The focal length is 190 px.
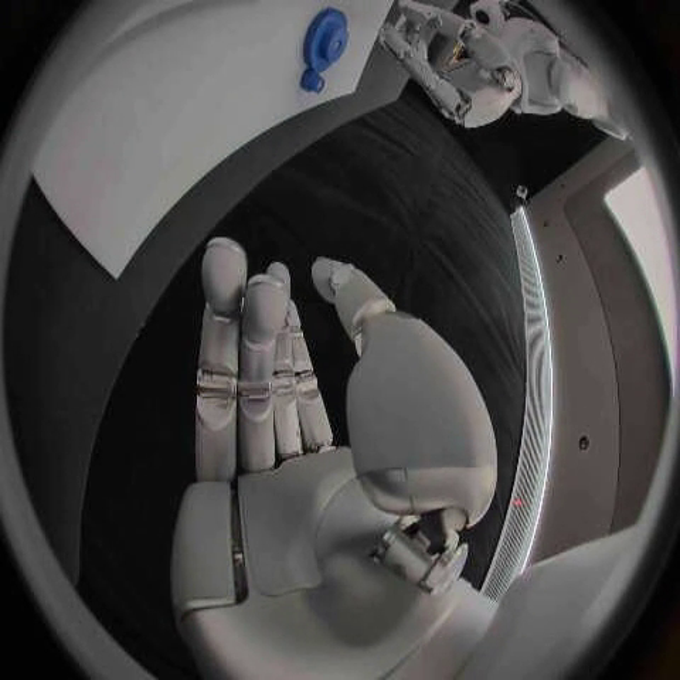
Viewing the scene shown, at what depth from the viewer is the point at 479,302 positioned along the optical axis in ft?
3.284

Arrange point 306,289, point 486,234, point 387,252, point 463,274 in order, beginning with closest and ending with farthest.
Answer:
point 306,289 → point 387,252 → point 463,274 → point 486,234

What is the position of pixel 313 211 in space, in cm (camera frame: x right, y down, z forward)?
(-7.2, -37.9, 64.8)

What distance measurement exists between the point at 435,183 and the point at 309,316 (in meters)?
1.299

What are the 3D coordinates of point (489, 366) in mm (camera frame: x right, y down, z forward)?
(936, 127, 923)

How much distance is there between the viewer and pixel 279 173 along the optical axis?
624 millimetres

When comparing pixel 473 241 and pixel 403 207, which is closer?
pixel 403 207

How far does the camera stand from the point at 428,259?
855 mm

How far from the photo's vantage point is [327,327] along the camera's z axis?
0.589m

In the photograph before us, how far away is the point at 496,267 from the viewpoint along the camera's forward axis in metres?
1.270

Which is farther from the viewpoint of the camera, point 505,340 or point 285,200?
point 505,340

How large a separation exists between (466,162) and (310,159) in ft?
7.729

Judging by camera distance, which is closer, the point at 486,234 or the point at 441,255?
the point at 441,255

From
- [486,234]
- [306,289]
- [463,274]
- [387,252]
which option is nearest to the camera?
[306,289]

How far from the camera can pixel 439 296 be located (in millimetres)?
836

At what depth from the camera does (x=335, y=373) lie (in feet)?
1.868

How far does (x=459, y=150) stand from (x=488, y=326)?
81.84 inches

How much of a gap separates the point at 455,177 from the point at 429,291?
1.344m

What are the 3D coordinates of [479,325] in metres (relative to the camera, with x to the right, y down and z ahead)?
(0.872, -0.070, 0.950)

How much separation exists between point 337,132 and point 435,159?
1033mm

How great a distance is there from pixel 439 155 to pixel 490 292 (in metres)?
1.149

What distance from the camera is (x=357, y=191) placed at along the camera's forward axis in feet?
2.479

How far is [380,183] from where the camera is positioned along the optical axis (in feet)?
2.734
